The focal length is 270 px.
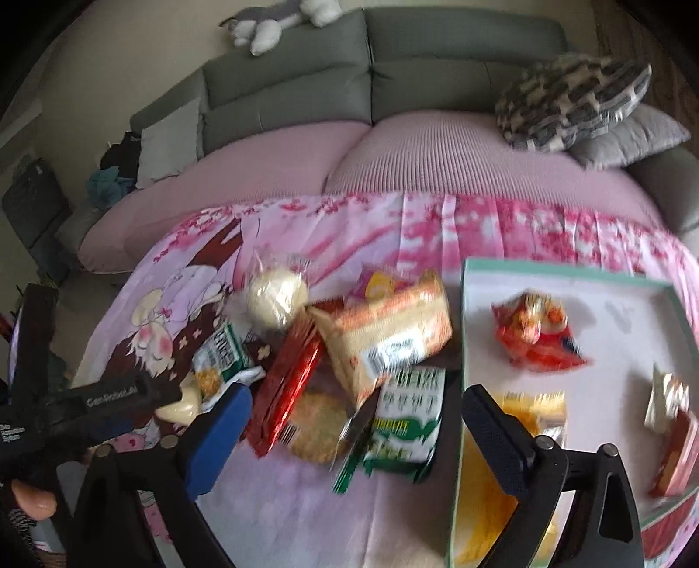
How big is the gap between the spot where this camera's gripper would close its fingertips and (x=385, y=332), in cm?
3.9

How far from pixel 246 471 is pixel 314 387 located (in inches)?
3.50

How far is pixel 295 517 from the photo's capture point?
0.462 ft

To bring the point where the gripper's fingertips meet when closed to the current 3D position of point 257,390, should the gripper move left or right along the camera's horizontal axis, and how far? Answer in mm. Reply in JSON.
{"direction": "left", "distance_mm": 78}

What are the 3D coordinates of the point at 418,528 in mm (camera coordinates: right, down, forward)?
(41, 140, 125)

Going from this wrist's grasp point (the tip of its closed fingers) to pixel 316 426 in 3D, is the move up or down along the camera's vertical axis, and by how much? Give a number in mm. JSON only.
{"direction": "down", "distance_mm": 42}

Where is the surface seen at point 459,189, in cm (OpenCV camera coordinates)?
(15.4, -17.3, 34.7)

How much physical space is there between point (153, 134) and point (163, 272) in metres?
1.154

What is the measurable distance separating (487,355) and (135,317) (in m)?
0.421

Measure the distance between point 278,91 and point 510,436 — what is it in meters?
1.153

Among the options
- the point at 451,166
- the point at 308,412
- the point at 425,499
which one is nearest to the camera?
the point at 425,499

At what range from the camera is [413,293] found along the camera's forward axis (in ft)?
0.574

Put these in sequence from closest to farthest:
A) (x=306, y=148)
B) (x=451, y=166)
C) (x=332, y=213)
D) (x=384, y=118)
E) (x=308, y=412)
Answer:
1. (x=308, y=412)
2. (x=332, y=213)
3. (x=451, y=166)
4. (x=306, y=148)
5. (x=384, y=118)

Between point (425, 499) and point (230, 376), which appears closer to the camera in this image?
point (425, 499)

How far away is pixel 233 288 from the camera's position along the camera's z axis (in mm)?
284

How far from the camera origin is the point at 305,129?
72.6cm

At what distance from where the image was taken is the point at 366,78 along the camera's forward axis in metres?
0.685

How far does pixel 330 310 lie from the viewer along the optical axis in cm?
18.5

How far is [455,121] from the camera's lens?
1.740 ft

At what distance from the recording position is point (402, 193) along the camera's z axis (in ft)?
1.172

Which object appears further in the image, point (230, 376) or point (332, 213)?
point (332, 213)

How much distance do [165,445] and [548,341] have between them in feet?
0.640

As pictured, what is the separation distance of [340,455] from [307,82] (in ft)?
3.562

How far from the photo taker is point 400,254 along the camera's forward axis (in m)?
0.273

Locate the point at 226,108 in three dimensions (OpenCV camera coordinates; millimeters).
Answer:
(-556, -866, 830)

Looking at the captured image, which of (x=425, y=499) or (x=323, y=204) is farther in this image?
(x=323, y=204)

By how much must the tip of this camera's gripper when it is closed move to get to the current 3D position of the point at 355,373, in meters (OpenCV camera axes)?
(0.000, 0.001, 0.022)
